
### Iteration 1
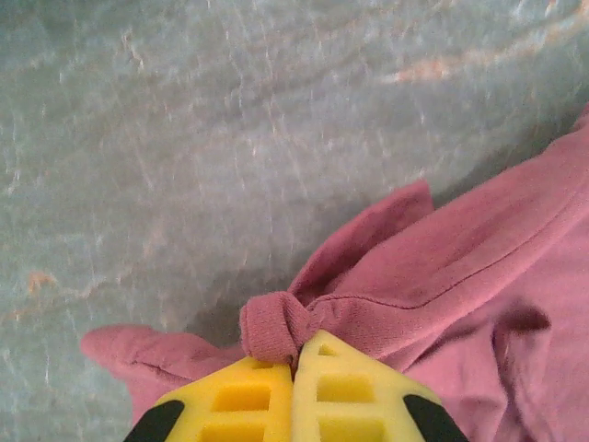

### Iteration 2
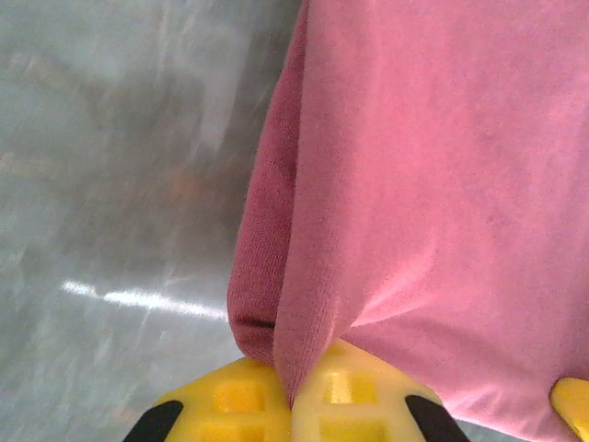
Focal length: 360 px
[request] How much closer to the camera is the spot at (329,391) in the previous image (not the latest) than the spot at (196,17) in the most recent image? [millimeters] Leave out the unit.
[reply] 37
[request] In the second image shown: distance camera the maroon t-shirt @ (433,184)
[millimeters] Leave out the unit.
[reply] 131
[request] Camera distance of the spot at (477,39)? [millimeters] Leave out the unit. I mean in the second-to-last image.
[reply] 171
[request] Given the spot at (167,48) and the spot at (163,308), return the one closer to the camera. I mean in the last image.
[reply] spot at (167,48)
